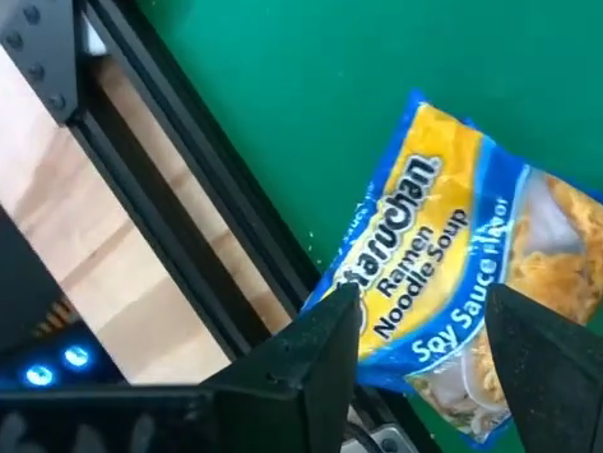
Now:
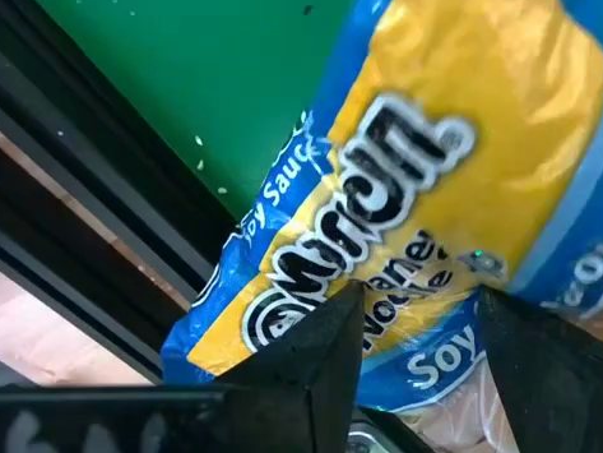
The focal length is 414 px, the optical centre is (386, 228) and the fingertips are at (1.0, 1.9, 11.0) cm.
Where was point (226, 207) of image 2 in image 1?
[311, 259]
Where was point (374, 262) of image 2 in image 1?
[393, 260]
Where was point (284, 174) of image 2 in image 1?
[351, 226]
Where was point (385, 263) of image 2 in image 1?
[400, 258]
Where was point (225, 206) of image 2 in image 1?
[310, 258]
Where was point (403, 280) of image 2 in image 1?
[408, 269]
